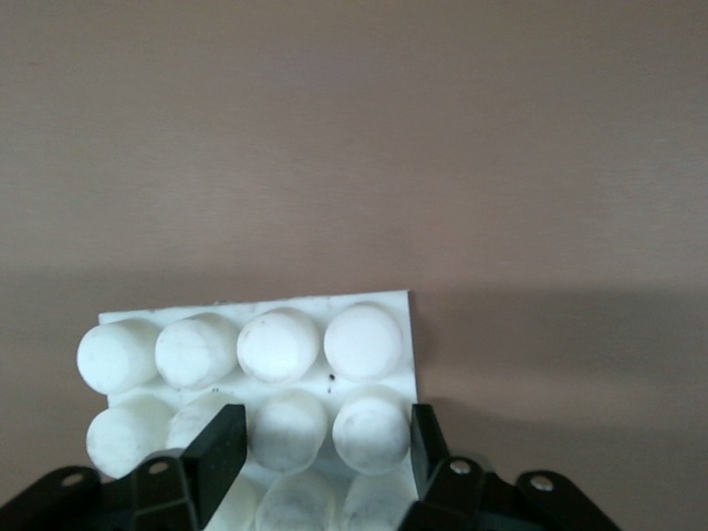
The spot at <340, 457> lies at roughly 16.0 cm from the camera.
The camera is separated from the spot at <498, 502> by 10.5 cm.
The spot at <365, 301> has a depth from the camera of 15.6 cm.
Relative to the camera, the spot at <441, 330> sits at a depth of 16.2 cm.
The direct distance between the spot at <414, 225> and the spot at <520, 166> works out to 4.4 cm.
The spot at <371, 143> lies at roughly 16.3 cm from the camera.
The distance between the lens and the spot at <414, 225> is 16.2 cm.
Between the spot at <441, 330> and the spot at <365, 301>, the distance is 3.2 cm.
